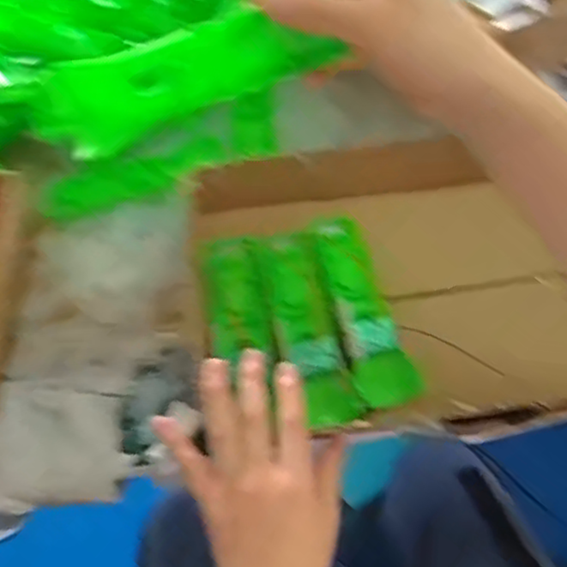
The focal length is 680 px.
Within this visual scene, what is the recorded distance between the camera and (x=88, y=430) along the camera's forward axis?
1.758ft

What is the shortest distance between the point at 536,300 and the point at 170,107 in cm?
37.9

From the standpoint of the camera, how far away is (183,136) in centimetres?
62.5

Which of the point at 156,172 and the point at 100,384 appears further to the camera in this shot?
the point at 156,172

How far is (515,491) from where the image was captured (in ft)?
4.017

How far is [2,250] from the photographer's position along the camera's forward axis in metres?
0.559

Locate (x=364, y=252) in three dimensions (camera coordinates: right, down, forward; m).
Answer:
(0.071, -0.027, 0.584)

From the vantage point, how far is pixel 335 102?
24.01 inches

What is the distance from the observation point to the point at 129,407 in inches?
21.60

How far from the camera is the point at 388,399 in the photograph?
0.531 meters

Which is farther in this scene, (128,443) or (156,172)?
(156,172)

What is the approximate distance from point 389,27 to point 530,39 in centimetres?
36.5

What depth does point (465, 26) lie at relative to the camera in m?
0.333

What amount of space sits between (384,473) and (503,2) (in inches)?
23.47

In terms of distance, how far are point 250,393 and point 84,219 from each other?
25.0 cm

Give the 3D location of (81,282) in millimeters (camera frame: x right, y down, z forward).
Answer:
(-166, -2, 582)

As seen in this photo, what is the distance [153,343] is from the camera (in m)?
0.568

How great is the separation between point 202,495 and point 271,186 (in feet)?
0.803

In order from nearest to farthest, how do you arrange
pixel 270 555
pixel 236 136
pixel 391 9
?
pixel 391 9
pixel 270 555
pixel 236 136

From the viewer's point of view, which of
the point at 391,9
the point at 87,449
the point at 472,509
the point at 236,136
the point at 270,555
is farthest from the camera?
the point at 472,509

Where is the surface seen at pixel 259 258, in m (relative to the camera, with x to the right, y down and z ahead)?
(-0.019, -0.021, 0.562)

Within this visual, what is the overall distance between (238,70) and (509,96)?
149mm

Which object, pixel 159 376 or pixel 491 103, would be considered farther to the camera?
pixel 159 376
